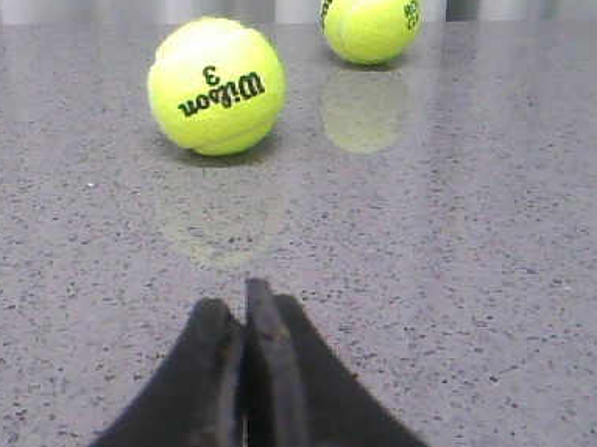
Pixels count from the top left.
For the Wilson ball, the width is 0.068 m.
